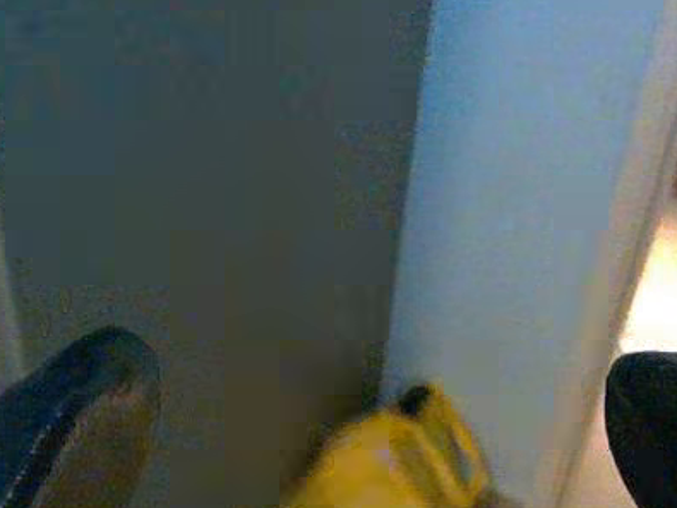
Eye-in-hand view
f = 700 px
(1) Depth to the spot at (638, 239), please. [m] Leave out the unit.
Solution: 0.784
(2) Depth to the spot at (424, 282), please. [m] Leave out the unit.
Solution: 0.915
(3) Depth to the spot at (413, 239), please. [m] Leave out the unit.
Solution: 0.903
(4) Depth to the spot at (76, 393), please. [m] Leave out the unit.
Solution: 0.074
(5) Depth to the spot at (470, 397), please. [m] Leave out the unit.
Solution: 0.938
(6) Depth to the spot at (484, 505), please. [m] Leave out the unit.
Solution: 0.989
